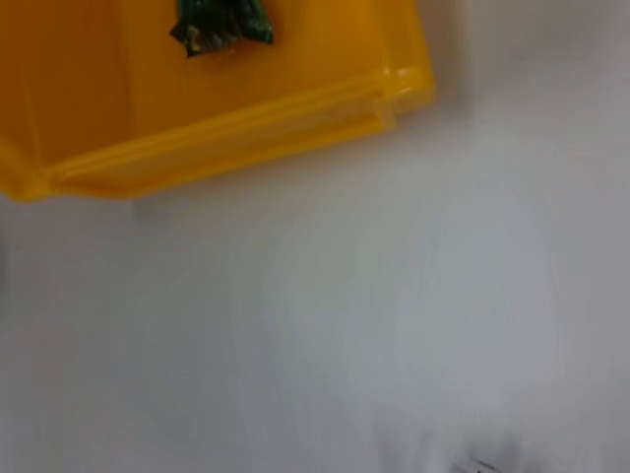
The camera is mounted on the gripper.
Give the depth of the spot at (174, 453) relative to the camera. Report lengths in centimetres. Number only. 24.4
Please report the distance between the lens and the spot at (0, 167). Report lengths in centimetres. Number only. 18.8
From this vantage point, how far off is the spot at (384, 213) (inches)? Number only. 8.8
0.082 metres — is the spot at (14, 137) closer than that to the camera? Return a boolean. False
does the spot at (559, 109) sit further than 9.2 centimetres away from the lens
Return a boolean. True
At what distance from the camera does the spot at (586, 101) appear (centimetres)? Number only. 20.4
